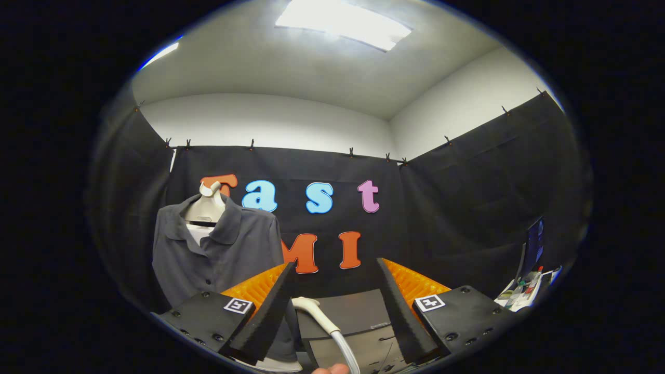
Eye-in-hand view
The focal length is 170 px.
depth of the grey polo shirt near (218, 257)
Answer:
about 13.4 in
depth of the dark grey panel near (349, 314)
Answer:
about 18.1 in
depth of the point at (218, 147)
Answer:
about 43.0 in
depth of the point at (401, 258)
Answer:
about 54.0 in
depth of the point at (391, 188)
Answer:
about 61.1 in
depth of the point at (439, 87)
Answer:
about 61.0 in
